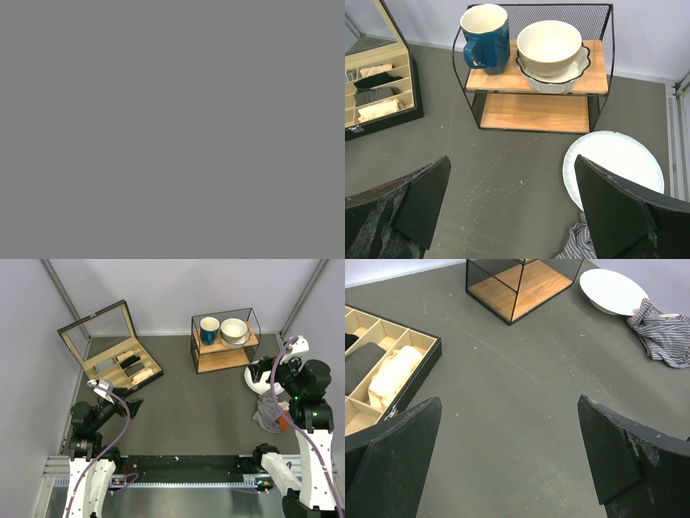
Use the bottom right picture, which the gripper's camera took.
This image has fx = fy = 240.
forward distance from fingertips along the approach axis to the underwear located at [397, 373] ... 16.3 centimeters
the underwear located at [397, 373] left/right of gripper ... left
